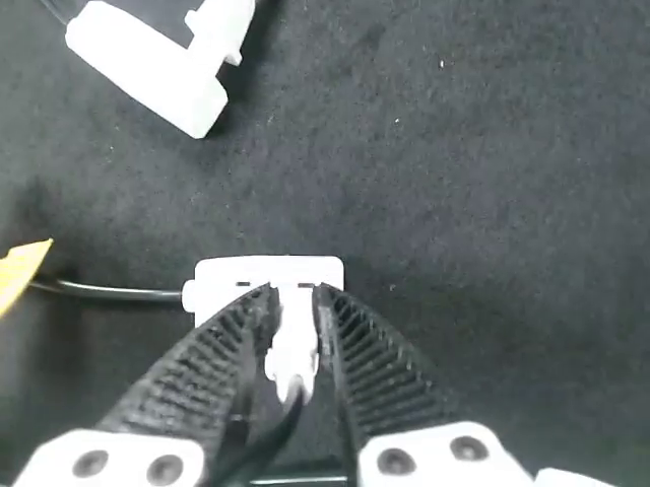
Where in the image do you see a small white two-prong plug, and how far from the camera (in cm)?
(291, 350), 12.3 cm

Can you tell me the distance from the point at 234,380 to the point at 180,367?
0.01 meters

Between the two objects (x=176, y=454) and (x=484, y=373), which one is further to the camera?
(x=484, y=373)

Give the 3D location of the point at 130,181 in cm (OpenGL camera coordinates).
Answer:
(-7.3, 2.1, -17.9)

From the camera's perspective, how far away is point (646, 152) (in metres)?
0.16

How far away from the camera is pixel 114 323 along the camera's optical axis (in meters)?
0.18

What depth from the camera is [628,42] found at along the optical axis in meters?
0.16

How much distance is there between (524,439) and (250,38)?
17.5 centimetres

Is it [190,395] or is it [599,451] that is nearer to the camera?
[190,395]

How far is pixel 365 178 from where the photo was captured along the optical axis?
0.551 feet

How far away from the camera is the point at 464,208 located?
0.16 metres

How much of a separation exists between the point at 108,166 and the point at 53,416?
0.331 feet

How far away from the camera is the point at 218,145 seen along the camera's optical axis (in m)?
0.17

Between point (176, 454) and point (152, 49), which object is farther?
point (152, 49)

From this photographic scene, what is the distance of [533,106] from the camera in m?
0.16

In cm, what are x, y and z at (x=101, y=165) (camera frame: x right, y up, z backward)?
(-8.5, 2.8, -18.1)

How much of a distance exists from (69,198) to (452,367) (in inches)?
6.25

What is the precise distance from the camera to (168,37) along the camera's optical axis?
0.18 meters

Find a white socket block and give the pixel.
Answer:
(269, 277)
